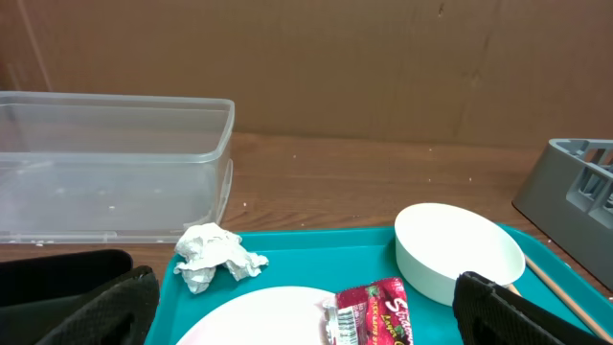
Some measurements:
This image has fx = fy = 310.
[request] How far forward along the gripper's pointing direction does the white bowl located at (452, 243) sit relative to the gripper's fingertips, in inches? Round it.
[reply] 8 in
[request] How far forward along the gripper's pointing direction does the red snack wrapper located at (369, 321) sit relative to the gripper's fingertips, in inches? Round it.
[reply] 3 in
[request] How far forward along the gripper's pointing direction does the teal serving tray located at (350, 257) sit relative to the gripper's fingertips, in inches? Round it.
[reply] 8 in
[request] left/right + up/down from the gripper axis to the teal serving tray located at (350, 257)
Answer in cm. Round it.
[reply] right: 5 cm / down: 16 cm
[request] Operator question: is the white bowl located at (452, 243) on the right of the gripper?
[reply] yes
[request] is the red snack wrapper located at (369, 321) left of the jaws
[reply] no
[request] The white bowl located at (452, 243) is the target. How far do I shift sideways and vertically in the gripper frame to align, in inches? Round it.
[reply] right: 6 in / down: 6 in
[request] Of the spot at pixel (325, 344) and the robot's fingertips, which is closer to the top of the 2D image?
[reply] the robot's fingertips
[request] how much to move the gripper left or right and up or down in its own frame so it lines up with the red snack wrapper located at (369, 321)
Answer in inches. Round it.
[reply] right: 2 in / down: 5 in
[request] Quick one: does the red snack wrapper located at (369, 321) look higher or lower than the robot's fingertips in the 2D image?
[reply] lower
